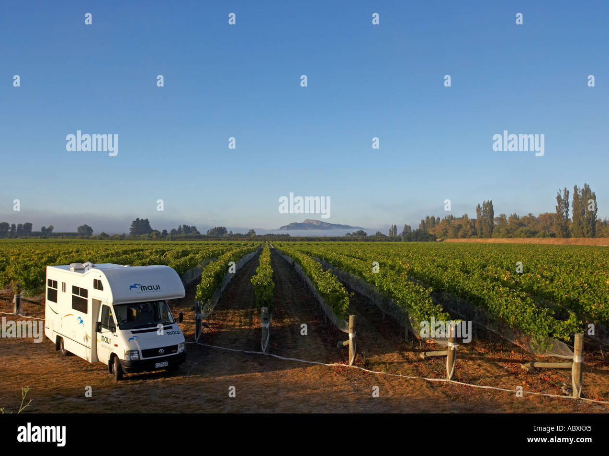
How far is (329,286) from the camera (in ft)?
58.9

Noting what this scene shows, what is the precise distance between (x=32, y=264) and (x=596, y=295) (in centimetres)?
3122

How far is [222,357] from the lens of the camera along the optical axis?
13.4 metres

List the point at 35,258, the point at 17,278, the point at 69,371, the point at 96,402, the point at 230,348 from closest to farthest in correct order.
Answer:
the point at 96,402 < the point at 69,371 < the point at 230,348 < the point at 17,278 < the point at 35,258

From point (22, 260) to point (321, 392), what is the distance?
2540cm

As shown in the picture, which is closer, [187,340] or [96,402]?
[96,402]

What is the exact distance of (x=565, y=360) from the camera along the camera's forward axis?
11194mm

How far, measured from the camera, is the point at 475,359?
1276 centimetres

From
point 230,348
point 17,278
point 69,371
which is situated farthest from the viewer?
point 17,278

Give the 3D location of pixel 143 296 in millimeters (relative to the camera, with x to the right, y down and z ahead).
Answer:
(-4860, 2083, 11053)

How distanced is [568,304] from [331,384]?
10908 millimetres

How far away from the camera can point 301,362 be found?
1269cm

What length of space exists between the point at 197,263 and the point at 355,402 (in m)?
28.7

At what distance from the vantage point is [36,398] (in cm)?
926

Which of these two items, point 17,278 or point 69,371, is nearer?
point 69,371

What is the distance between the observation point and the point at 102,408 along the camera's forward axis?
8693mm

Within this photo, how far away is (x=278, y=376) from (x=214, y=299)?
10550mm

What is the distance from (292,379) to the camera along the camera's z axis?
11.1 m

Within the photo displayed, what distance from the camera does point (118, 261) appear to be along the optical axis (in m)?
32.2

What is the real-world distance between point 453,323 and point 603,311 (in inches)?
232

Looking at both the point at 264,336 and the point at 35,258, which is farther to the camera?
the point at 35,258

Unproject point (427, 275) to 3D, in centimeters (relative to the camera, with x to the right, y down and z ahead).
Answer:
(761, 295, 2258)

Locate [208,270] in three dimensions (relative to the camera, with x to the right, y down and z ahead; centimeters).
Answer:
(-669, 300, 2547)
